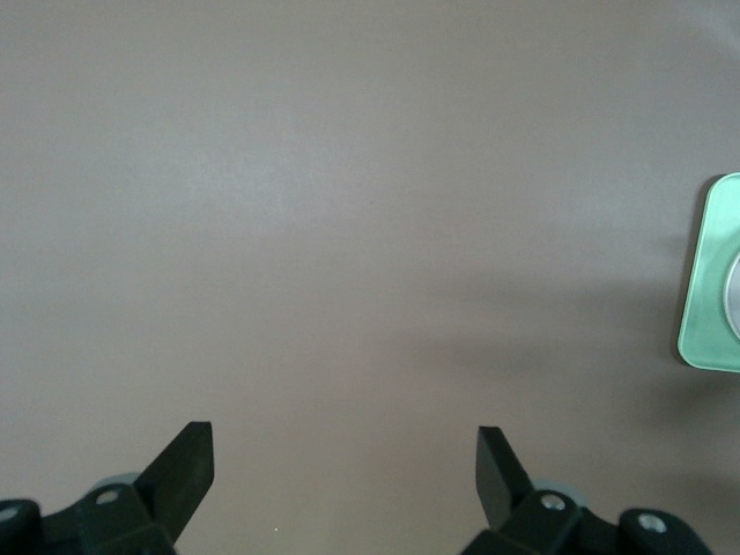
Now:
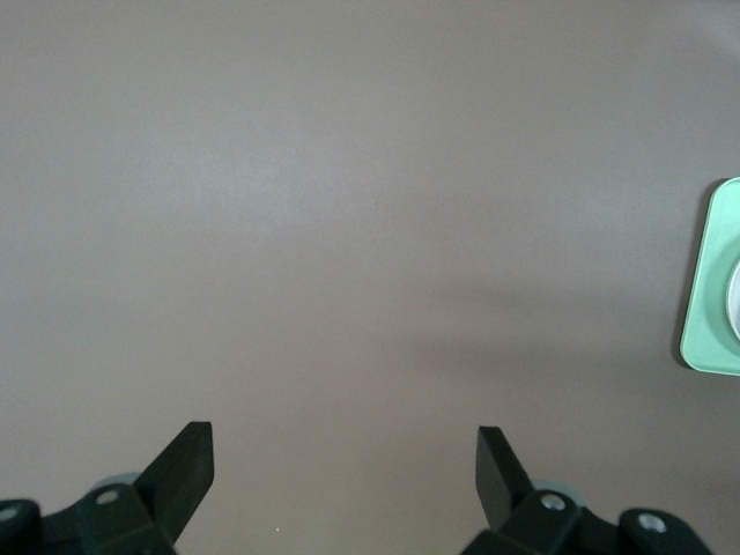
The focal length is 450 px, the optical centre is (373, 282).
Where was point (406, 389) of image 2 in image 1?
[404, 387]
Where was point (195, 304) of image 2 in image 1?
[193, 305]
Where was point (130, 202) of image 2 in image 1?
[126, 203]
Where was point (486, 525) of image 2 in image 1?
on the gripper
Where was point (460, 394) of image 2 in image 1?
[458, 393]
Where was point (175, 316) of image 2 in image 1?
[172, 316]
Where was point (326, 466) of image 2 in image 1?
[325, 465]
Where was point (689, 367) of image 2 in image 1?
[687, 363]
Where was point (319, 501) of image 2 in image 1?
[318, 500]
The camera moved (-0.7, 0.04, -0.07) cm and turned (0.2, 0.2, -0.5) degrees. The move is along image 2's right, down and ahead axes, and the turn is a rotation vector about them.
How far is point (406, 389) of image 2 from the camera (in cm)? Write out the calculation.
Match in image 1: (404, 387)
Lens distortion: small
Without the rotation = (404, 387) rotated by (-0.2, -0.2, 0.5) degrees = (402, 389)
Shift in x = 402 - 406 = -4 px, too small to triangulate
Depth by eye ≈ 64.5 cm
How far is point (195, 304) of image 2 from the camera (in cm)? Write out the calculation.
Match in image 1: (193, 305)
Lens distortion: small
Without the rotation = (193, 305) rotated by (-0.2, -0.2, 0.5) degrees = (191, 305)
Shift in x = 191 - 195 = -4 px, too small to triangulate
Depth by eye ≈ 64.4 cm
